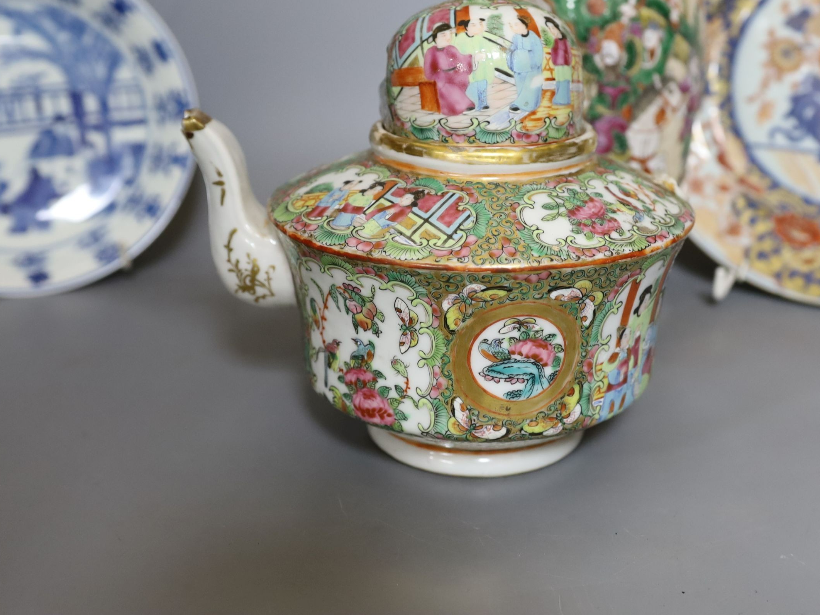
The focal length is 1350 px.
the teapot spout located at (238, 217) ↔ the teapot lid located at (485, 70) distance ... 11 cm
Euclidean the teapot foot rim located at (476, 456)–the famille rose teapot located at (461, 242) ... 10 cm
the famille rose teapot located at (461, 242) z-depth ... 45 cm
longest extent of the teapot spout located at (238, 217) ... 8 cm
